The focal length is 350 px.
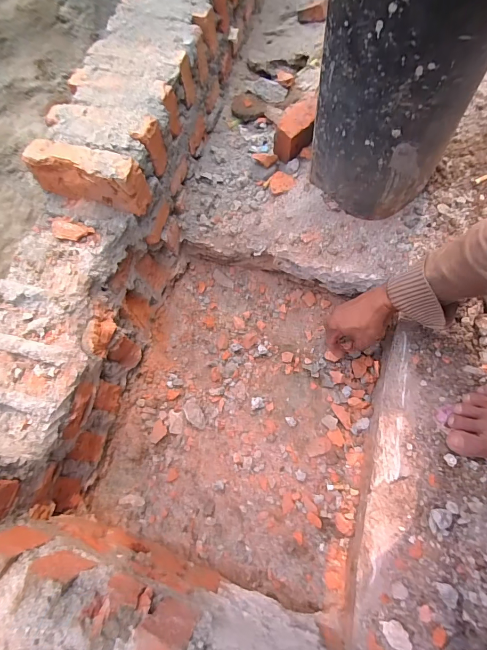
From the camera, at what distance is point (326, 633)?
44.7cm

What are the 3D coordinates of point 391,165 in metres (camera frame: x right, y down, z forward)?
(0.206, -0.221, 0.474)

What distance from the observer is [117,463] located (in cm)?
60.4

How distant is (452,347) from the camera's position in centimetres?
52.3

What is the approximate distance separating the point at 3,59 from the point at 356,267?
96.0 centimetres

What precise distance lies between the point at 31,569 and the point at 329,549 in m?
0.413

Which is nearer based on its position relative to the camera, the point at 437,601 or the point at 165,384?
the point at 437,601

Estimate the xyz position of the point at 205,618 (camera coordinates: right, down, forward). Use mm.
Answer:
(-36, 278, 341)

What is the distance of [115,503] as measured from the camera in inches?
22.45

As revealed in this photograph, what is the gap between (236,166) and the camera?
67.9 cm

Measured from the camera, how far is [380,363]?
628mm

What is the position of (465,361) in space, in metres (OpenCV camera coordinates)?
(0.332, 0.053, 0.514)

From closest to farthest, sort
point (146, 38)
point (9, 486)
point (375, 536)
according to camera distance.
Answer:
point (9, 486) → point (375, 536) → point (146, 38)

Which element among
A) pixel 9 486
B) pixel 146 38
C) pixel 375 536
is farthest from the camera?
pixel 146 38

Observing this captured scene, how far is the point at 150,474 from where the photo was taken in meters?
0.598

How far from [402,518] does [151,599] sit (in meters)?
0.323

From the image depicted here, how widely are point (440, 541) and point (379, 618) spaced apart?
0.393ft

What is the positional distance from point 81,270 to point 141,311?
14.9cm

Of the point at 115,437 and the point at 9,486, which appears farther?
the point at 115,437

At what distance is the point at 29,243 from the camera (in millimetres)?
519

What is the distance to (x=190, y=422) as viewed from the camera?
62.8 centimetres

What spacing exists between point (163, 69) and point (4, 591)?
649 mm

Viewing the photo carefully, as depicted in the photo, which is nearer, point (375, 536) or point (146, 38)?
point (375, 536)
